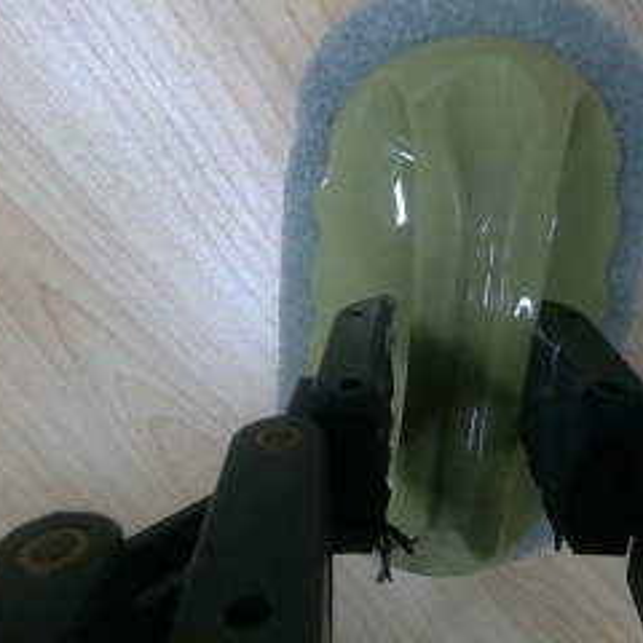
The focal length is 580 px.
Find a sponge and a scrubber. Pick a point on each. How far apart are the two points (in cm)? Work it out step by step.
Sponge: at (384, 30), depth ≈ 11.6 cm
Scrubber: at (475, 156), depth ≈ 9.1 cm
Offset across the image ≈ 3.6 cm
Depth offset = 11.6 - 9.1 = 2.5 cm
Total distance = √(offset across the image² + depth offset²) = √(3.6² + 2.5²) = 4.4 cm
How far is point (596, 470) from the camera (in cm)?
7.5
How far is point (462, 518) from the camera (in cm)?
9.8
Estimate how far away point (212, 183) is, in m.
0.145
